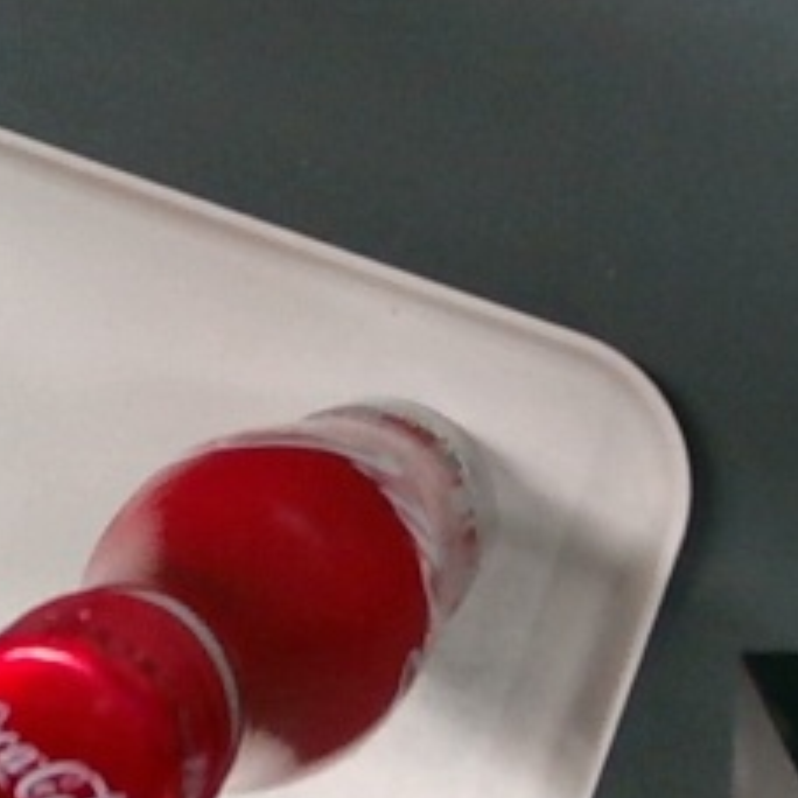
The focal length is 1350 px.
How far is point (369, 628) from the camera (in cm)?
18.7
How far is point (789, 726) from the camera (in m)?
0.12
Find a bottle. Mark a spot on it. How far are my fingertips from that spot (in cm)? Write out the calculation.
Where the fingertips would meet: at (323, 679), depth ~ 15.5 cm
Bottle: at (264, 600), depth ~ 17.7 cm
Ahead = object depth - fingertip depth = 17.7 - 15.5 = 2.2 cm
Right of the fingertips ~ -0.9 cm
Down from the fingertips ~ -0.3 cm
Total distance = sqrt(ahead**2 + right**2 + down**2) = sqrt(2.2**2 + (-0.9)**2 + (-0.3)**2) = 2.4 cm
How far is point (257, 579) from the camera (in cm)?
17.9
